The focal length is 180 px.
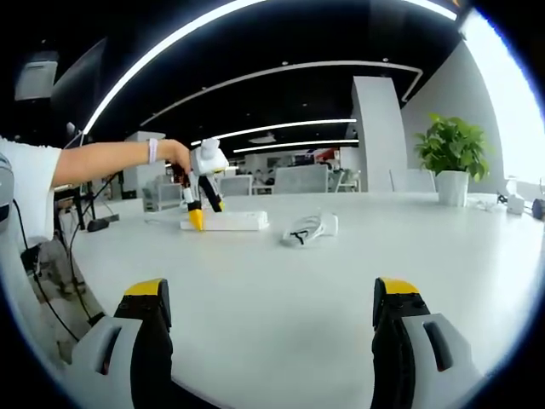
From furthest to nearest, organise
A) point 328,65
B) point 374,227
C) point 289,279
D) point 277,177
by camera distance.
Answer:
point 328,65 > point 277,177 > point 374,227 > point 289,279

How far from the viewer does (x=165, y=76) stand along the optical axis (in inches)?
81.51

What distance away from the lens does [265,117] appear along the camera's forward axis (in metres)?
4.062

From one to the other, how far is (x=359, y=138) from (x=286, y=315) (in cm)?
343.6

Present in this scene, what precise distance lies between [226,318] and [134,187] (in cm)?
489.5

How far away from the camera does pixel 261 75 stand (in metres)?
2.508

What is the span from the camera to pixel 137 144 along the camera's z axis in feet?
1.020

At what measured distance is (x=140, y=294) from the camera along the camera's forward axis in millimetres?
72

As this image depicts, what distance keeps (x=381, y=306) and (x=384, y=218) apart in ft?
1.369

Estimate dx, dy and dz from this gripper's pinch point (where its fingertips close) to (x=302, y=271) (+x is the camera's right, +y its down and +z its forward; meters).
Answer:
(0.025, 0.023, 0.073)

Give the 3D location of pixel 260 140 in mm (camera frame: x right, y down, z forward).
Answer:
(-326, -1807, 4829)

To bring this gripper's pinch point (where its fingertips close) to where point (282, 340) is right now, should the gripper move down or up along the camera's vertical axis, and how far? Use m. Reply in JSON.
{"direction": "down", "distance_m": 0.037}

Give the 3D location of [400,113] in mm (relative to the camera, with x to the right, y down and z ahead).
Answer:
(2283, -1610, 2281)

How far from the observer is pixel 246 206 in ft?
2.476

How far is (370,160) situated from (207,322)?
3.100 m

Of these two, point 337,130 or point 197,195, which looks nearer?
point 197,195

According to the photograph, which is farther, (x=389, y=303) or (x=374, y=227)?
(x=374, y=227)

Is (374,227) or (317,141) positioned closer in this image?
(374,227)

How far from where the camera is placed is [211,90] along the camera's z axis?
2858 mm

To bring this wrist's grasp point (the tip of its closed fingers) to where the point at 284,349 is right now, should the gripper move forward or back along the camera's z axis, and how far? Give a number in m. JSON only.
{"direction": "back", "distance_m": 0.040}

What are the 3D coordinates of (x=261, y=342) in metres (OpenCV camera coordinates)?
(-0.007, 0.093, 0.095)

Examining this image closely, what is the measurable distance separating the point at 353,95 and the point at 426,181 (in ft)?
8.350

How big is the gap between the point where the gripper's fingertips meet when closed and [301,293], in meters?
0.043

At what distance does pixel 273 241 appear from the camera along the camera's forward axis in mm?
320

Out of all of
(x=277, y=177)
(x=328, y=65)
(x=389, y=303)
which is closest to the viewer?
(x=389, y=303)

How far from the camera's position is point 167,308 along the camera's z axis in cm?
7.9

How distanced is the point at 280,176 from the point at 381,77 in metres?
2.874
